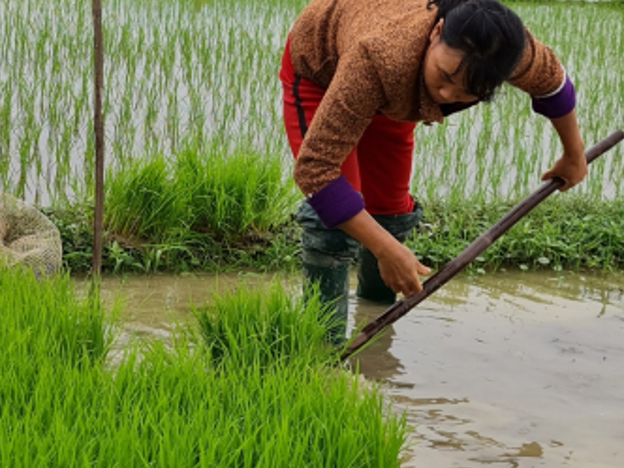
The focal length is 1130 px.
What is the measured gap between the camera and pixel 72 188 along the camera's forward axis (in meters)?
4.95

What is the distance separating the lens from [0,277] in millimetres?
3245

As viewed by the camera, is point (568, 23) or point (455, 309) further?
point (568, 23)

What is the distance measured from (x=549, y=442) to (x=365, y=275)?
3.31 ft

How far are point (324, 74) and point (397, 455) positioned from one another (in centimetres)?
107

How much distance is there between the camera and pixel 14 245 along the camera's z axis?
3891 mm

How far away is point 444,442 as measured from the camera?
297cm

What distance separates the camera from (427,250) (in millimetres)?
4472

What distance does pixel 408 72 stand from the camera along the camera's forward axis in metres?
2.52

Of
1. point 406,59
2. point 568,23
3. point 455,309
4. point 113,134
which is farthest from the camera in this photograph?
point 568,23

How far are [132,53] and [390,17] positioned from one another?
5500mm

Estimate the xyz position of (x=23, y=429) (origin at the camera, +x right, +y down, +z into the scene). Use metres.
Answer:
(-0.58, 0.40, 2.26)

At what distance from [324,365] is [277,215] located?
1826mm

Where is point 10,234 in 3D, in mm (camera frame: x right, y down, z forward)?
(-1103, 2, 4070)

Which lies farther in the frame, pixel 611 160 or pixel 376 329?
pixel 611 160

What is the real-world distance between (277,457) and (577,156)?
1302 millimetres

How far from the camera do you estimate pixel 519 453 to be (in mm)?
2938

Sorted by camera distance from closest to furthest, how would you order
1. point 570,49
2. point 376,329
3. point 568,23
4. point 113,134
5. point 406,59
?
point 406,59
point 376,329
point 113,134
point 570,49
point 568,23

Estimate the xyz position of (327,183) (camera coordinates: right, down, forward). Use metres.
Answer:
(0.04, -0.12, 2.60)

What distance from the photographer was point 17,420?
2.26 m

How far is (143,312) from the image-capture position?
3.76 metres

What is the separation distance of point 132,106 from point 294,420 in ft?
14.3

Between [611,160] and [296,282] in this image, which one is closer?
[296,282]
